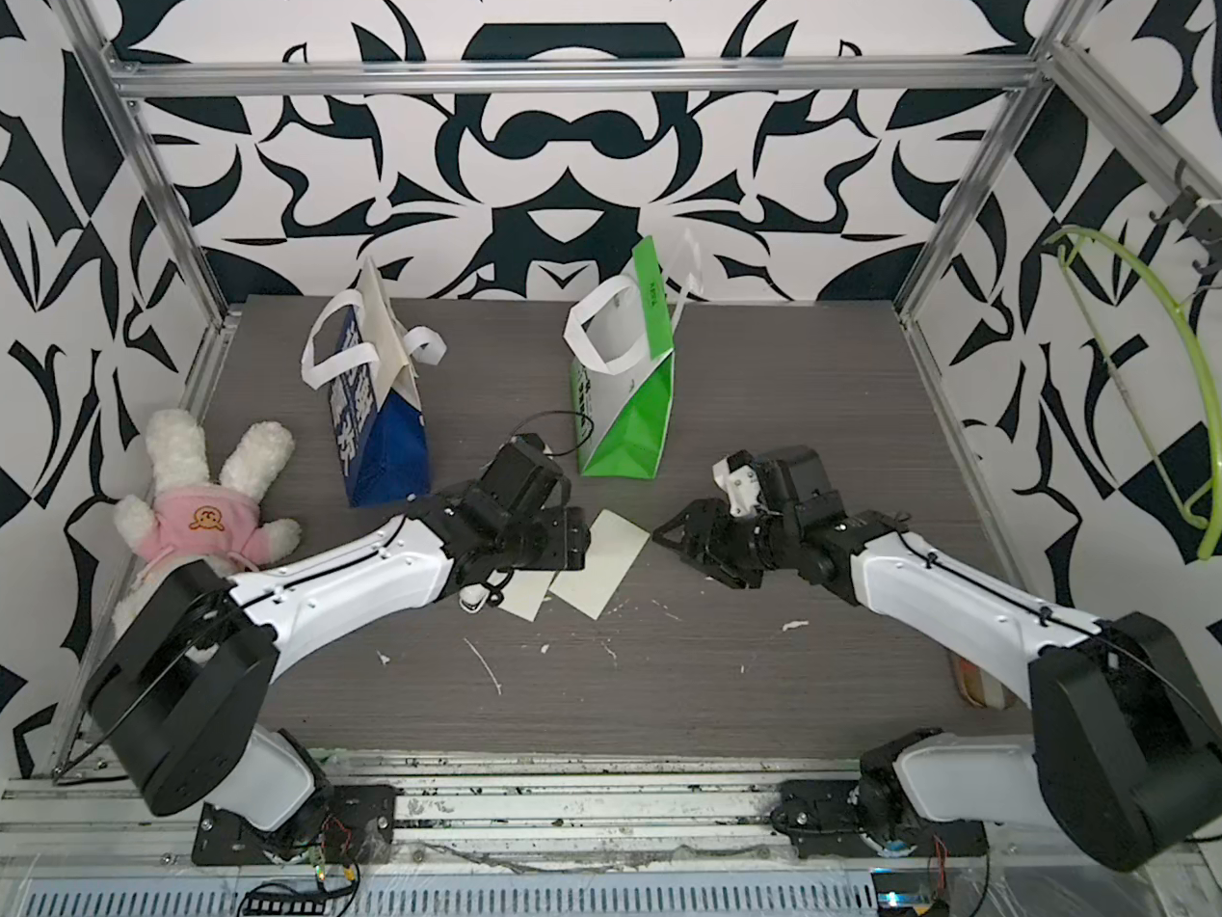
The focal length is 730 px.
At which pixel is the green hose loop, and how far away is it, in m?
(1189, 513), 0.710 m
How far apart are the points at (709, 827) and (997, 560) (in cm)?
53.2
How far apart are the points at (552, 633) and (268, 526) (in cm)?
38.3
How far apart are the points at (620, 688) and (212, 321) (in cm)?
90.0
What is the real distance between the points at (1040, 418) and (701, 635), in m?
0.54
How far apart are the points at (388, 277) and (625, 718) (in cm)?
76.3
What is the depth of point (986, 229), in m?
1.08
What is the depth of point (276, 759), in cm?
56.9
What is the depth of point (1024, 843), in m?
0.74
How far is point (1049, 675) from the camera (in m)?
0.44
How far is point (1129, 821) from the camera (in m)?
0.42
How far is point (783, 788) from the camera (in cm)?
76.9
